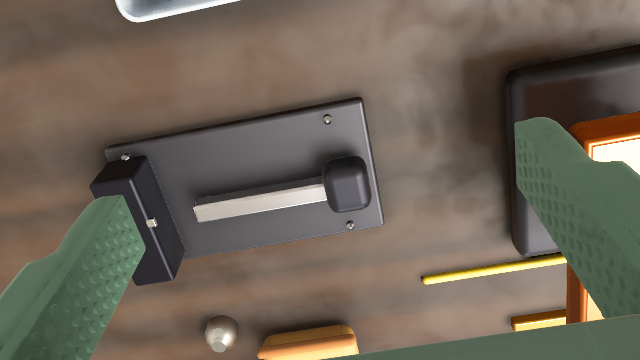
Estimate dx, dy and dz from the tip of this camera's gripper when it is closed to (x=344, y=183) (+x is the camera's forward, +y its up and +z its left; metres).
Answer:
(0.185, 0.000, -0.016)

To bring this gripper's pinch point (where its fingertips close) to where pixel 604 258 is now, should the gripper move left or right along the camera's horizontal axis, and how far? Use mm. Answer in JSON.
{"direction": "right", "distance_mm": 52}

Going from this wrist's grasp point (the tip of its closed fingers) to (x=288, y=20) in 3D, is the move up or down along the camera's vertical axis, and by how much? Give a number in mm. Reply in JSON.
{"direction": "up", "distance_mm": 102}

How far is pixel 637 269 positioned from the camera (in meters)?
0.09

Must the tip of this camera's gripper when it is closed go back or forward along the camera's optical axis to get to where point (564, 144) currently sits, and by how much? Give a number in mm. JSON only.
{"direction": "back", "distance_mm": 28}

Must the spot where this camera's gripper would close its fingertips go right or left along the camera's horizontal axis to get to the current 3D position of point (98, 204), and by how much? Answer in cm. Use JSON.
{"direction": "left", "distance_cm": 6.1}

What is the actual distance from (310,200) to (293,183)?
0.64 inches

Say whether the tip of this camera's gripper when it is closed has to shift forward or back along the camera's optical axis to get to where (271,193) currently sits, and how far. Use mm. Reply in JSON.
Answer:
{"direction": "forward", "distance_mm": 198}

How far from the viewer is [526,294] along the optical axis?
1.413 feet

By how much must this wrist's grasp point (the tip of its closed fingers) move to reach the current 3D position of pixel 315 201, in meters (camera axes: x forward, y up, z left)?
(0.199, -0.012, 0.002)

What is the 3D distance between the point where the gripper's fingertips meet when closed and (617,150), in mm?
161

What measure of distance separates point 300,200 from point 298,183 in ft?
0.04

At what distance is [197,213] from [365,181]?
11.5cm

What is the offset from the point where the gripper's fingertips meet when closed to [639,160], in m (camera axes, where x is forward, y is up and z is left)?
(0.089, 0.011, -0.146)

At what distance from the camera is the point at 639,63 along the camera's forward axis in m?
0.32

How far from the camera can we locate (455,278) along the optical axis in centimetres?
41.5

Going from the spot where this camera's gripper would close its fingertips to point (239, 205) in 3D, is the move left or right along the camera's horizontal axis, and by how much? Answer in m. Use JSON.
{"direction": "left", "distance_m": 0.053}

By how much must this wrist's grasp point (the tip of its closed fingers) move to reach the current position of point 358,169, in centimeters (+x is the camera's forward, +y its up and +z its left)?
(18.4, 0.9, -2.5)

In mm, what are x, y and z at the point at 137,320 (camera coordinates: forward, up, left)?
(447, -118, 154)

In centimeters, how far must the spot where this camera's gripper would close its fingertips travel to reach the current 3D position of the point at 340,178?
18.5
